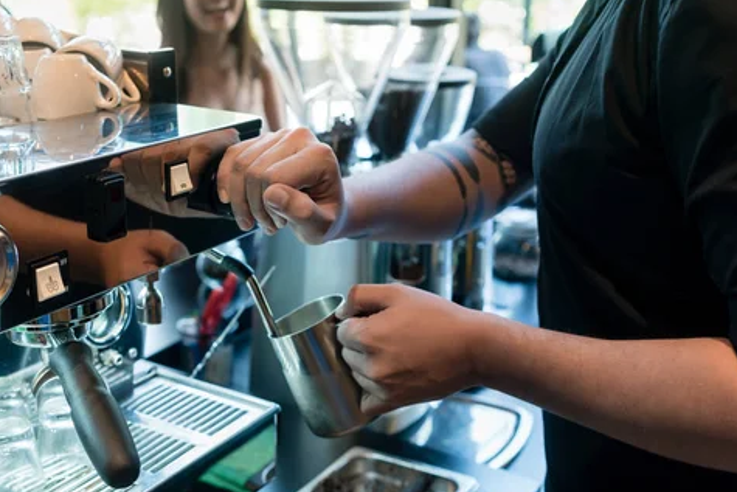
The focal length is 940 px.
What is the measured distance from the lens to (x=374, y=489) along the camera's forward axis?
118 cm

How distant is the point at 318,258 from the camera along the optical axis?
4.41ft

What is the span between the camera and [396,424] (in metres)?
1.40

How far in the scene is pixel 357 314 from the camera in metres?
0.81

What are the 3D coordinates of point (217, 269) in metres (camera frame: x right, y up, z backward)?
(-0.26, -0.04, -1.61)

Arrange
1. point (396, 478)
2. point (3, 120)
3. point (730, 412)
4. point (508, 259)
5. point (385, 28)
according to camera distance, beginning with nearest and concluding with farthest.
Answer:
point (730, 412)
point (3, 120)
point (396, 478)
point (385, 28)
point (508, 259)

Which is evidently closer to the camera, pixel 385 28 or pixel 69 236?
pixel 69 236

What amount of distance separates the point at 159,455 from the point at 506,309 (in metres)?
1.11

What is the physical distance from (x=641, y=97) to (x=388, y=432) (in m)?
0.78

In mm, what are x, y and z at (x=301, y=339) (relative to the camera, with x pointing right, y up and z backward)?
(-58, -81, -815)

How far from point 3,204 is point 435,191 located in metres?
0.58

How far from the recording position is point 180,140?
2.59 feet

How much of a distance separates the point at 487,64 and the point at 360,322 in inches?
78.7

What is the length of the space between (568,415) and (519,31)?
2.31m

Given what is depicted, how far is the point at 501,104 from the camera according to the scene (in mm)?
1123

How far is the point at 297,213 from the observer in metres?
0.88

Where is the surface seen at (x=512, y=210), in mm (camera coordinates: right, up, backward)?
(342, 84, -2236)

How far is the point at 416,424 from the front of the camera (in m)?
1.45

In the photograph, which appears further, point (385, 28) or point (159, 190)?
point (385, 28)

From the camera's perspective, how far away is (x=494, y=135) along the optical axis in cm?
112

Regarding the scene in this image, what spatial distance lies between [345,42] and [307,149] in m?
0.74

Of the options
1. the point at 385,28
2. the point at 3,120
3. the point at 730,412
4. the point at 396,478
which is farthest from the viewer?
the point at 385,28
